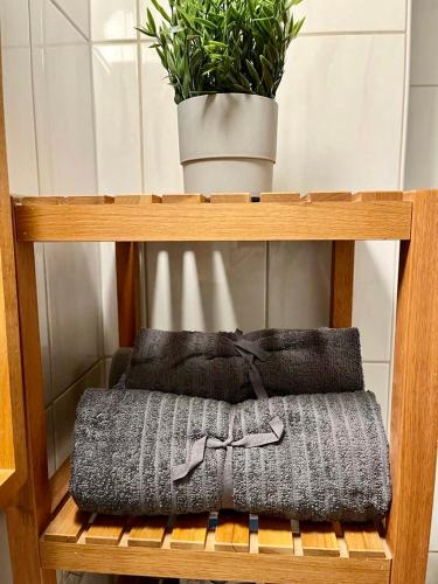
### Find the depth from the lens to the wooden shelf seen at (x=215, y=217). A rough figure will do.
It's 0.54 m away.

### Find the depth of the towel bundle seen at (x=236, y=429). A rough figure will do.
It's 0.60 m away.

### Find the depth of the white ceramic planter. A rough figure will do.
It's 0.64 m away.

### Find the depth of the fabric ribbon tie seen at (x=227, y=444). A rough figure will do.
It's 0.59 m away.

